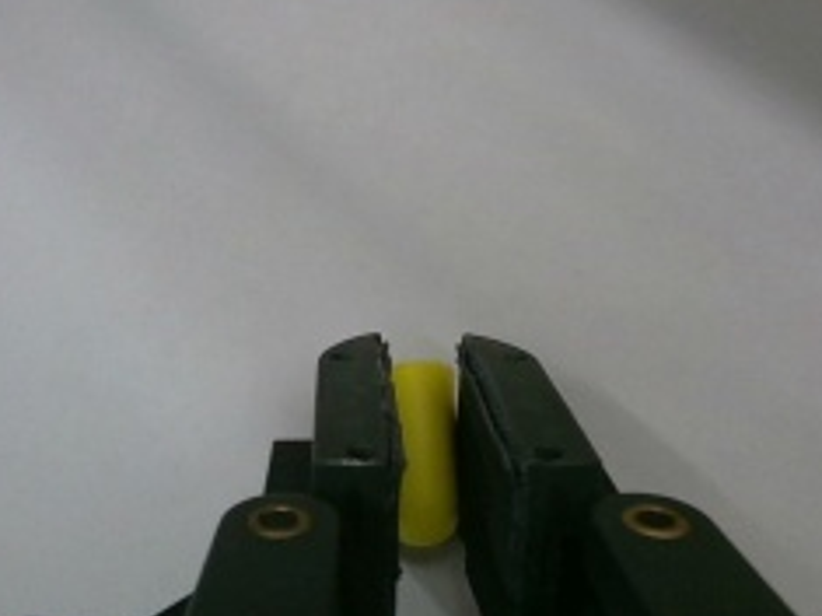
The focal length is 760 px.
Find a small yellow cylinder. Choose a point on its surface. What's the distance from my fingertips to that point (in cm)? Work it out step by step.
Where the fingertips would meet: at (415, 397), depth ~ 11.2 cm
Small yellow cylinder: at (421, 379), depth ~ 9.5 cm
Forward = object depth - fingertip depth = 9.5 - 11.2 = -1.7 cm
Right of the fingertips ~ -0.1 cm
Down from the fingertips ~ -0.3 cm
Distance = sqrt(forward**2 + right**2 + down**2) = sqrt((-1.7)**2 + (-0.1)**2 + (-0.3)**2) = 1.7 cm
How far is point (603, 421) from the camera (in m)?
0.113
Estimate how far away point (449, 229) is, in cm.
13.0
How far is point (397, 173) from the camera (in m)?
0.136
